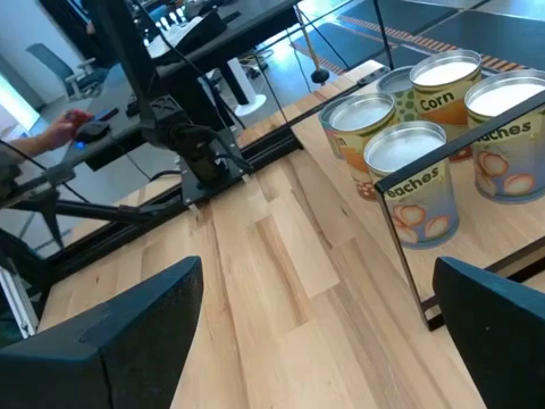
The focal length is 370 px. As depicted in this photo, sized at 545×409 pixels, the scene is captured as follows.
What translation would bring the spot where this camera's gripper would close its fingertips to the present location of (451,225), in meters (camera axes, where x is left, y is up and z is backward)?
(-0.149, 0.000, -0.222)

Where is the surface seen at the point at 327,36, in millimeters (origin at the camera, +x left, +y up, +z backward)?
(-519, 1567, -3442)

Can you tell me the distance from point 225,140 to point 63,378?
0.69 metres

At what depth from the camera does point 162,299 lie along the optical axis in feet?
0.26

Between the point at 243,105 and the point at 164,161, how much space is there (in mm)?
2235

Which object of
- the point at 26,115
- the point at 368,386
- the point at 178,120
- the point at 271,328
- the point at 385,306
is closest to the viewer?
the point at 368,386

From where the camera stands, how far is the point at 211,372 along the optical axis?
403 millimetres

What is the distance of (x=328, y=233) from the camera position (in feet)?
1.57

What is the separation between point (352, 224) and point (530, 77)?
0.24m

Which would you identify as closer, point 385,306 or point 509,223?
point 509,223

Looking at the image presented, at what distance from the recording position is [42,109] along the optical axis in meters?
4.81

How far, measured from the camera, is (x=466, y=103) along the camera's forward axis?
308 millimetres

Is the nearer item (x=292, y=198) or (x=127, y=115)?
(x=292, y=198)

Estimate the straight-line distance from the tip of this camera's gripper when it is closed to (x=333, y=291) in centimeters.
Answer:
31.6

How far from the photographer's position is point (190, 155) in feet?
2.05

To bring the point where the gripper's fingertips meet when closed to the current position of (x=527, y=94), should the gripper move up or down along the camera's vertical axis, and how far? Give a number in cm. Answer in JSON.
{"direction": "up", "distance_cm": 10.9}

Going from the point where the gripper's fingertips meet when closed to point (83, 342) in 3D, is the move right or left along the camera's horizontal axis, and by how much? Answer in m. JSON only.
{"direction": "left", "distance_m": 0.045}

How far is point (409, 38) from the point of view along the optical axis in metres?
2.73

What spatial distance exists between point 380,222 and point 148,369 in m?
0.35

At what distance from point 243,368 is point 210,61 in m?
0.75

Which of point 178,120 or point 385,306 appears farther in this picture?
point 178,120

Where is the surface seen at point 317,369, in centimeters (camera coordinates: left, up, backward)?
(-4.4, -15.9, -35.3)

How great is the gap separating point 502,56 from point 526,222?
2245mm

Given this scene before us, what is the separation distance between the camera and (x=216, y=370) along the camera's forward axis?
0.40m

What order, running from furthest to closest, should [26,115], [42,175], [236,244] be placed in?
[26,115], [236,244], [42,175]

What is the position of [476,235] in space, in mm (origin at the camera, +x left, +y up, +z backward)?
(-186, -28, -328)

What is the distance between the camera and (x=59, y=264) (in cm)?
70.1
